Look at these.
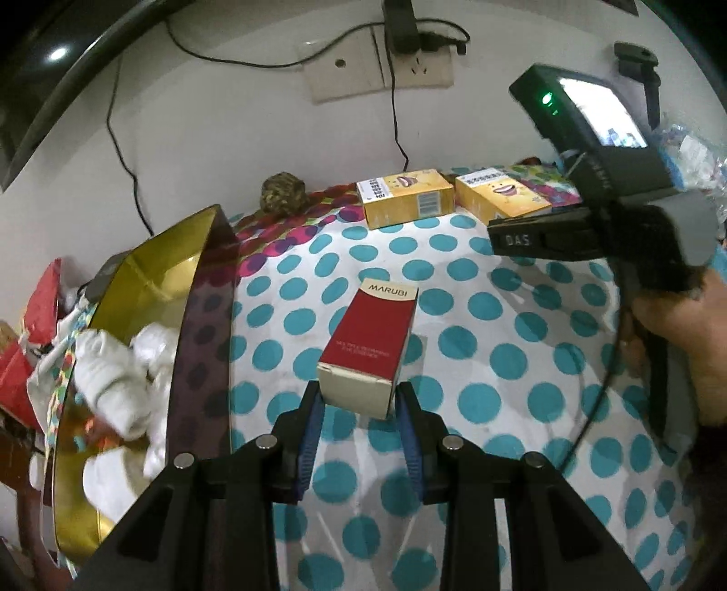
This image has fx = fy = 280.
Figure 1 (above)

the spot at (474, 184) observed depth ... 22.3 cm
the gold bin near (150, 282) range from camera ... 28.1 cm
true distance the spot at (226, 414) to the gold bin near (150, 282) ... 24.5 cm
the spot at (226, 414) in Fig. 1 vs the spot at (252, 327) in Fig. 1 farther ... The spot at (252, 327) in Fig. 1
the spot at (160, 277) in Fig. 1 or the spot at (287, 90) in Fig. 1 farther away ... The spot at (160, 277) in Fig. 1
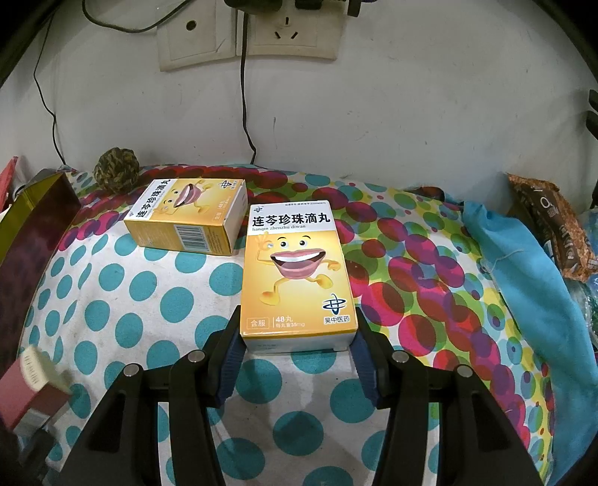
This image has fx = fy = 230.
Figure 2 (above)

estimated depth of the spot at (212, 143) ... 21.1 cm
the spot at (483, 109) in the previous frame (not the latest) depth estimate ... 25.6 cm
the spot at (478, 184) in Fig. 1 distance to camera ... 22.3 cm
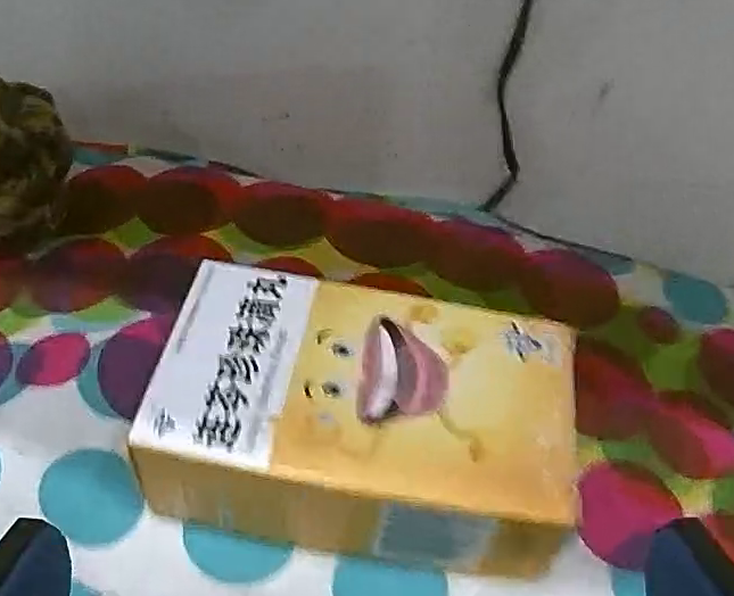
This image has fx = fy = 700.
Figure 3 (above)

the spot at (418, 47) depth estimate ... 19.1 cm
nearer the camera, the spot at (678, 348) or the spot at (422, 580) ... The spot at (422, 580)
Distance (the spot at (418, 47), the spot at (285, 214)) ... 6.5 cm
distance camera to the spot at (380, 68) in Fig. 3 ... 19.8 cm
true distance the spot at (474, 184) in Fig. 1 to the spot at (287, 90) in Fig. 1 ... 23.1 cm
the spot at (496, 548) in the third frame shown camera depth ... 12.9 cm
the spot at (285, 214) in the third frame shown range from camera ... 21.3 cm
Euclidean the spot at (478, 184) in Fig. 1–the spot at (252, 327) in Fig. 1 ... 23.3 cm
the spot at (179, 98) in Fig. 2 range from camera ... 17.0 cm
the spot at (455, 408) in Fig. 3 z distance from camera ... 13.3 cm
